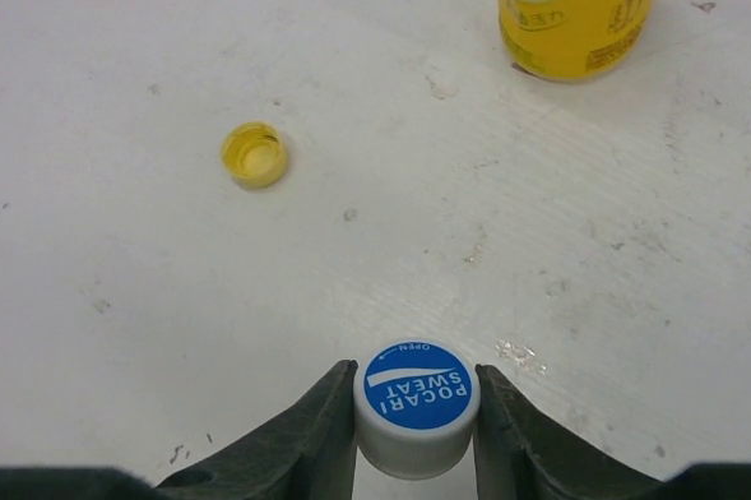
Could you check which is nearer to the camera, the small yellow cap or the yellow-orange bottle?
yellow-orange bottle
how wide would u say the small yellow cap is
Use inches.
1
How wide should I open the fingers to get around the bluish label in inches?
1
What's the depth of the bluish label in this frame in inches?
5
